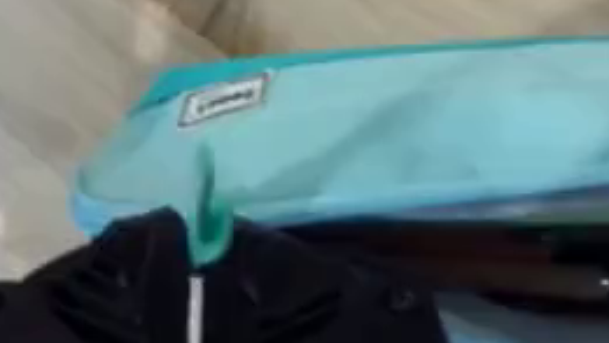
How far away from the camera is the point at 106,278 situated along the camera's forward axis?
0.15 metres

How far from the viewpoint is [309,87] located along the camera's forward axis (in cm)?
25.7

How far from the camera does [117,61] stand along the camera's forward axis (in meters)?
0.36

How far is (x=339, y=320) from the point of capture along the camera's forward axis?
0.446 feet

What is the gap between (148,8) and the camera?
13.74 inches

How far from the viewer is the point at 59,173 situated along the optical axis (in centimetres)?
37.5

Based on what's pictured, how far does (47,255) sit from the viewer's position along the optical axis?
0.38 metres

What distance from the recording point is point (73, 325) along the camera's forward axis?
13.5 cm

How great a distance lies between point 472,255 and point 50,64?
0.22 m

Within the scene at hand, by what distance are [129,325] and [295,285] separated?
29 mm

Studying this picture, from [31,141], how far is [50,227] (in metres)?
0.04

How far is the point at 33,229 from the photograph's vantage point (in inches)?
15.11

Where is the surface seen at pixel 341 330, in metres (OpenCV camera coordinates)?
(0.005, 0.025, 0.134)

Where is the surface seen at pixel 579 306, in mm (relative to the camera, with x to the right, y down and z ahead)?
(69, 35, 230)

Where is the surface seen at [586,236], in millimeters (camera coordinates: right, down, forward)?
(70, 17, 227)
